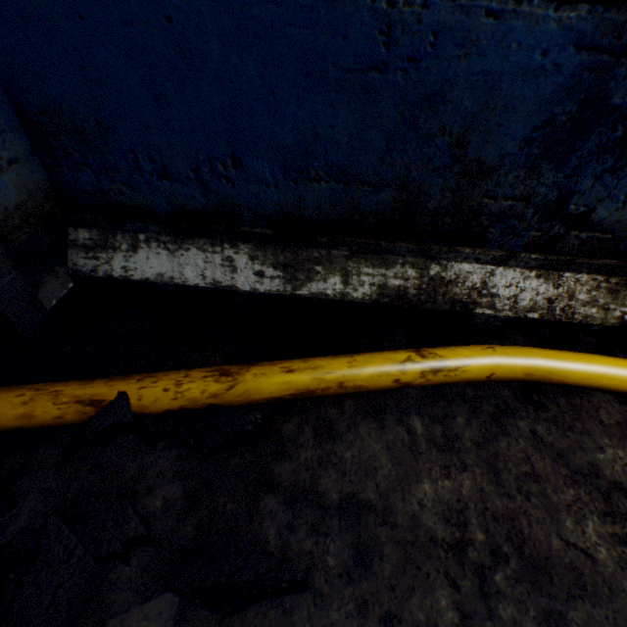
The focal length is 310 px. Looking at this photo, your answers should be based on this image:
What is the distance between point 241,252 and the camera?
2.72 feet

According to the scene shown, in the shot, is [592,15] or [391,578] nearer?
[391,578]

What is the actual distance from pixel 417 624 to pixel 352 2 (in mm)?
936

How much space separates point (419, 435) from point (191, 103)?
2.64 feet

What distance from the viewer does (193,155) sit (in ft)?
2.30

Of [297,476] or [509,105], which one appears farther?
[509,105]

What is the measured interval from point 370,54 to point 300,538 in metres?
0.82

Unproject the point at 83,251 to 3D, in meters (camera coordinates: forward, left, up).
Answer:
(0.84, 0.62, 0.17)

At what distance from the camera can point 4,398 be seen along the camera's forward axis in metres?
0.56

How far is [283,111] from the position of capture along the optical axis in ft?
2.06

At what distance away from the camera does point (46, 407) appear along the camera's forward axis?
1.82 feet

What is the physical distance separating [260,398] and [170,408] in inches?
6.6

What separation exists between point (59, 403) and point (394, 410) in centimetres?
63

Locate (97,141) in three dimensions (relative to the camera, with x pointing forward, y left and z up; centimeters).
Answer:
(70, 48, 38)

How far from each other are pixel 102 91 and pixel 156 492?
77 centimetres

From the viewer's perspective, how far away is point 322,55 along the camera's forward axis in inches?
22.2

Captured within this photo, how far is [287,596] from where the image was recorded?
436mm

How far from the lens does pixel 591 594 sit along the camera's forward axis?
1.49 ft

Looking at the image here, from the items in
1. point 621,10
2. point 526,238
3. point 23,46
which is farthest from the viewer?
point 526,238

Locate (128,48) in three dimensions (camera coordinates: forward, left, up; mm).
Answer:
(579, 341, 490)

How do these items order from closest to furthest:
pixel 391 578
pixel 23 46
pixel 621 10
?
pixel 391 578 < pixel 621 10 < pixel 23 46

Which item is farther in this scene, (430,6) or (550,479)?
(550,479)

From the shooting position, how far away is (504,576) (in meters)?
0.46
